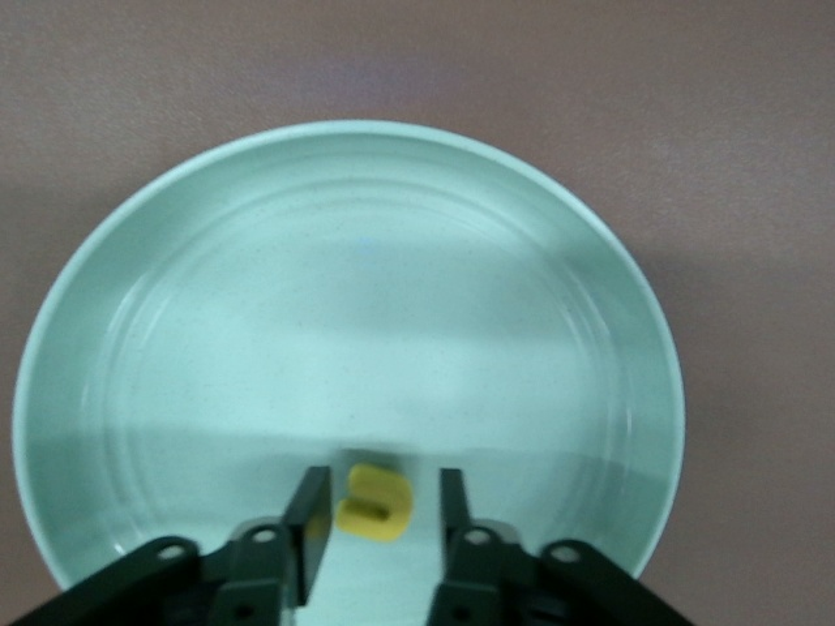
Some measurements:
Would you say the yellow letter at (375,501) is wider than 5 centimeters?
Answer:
no
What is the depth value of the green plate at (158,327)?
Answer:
15.4 centimeters
